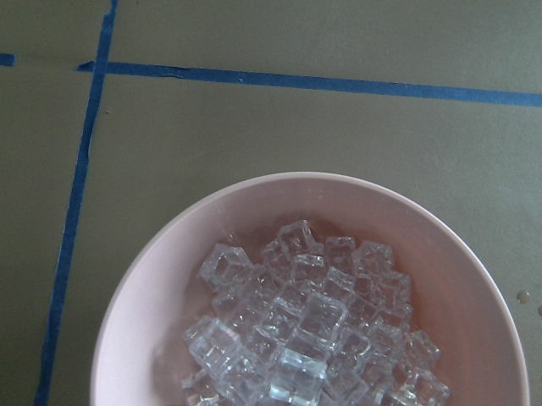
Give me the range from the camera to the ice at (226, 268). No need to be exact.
About 25 centimeters.
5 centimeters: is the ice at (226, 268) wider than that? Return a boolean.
false
